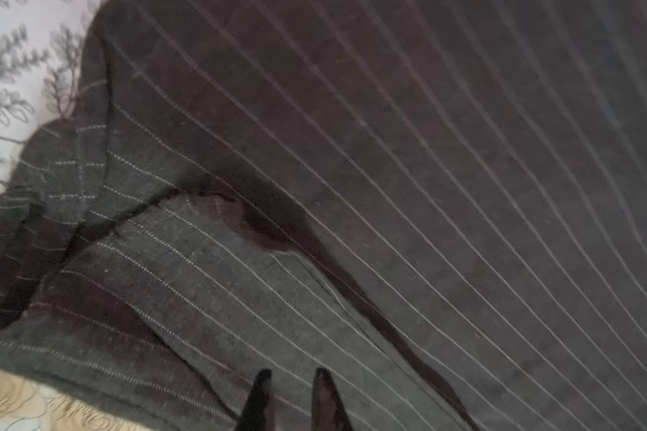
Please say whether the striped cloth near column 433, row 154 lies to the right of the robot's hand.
yes
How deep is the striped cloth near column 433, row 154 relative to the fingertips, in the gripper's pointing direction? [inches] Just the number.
3
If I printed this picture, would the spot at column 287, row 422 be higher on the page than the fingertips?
no
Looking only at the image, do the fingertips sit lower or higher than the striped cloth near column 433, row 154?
lower
